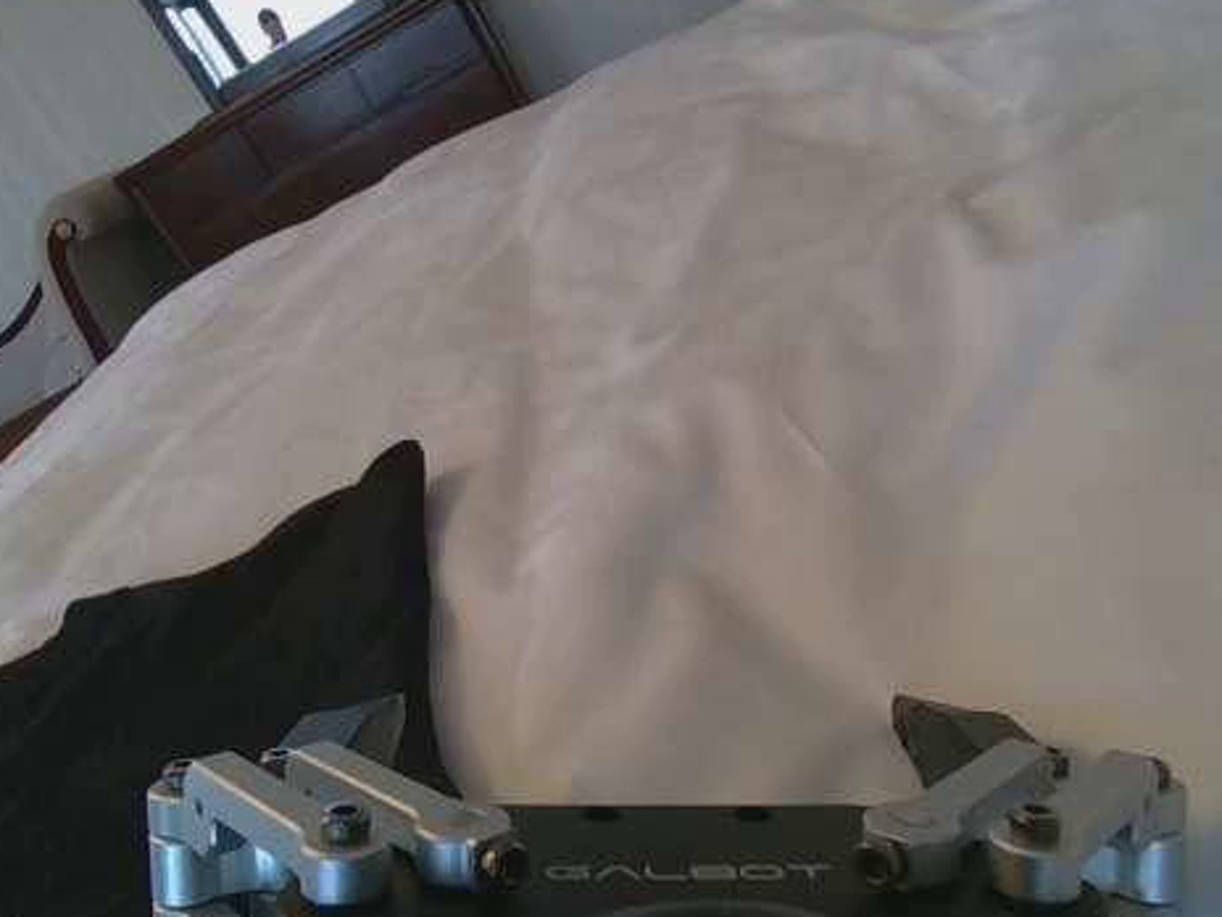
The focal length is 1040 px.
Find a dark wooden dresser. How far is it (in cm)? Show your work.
Location: (422, 75)
Edge pixels: (149, 219), (493, 35)
Apparent size = √((493 - 149)² + (219 - 35)²) = 390 px
Real size ≈ 113.6 cm
Distance = focal length · real size / apparent size = 1040 · 113.6 / 390 = 302.9 cm
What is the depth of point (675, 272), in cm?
47.7
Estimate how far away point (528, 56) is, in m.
3.31
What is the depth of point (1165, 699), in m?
0.18
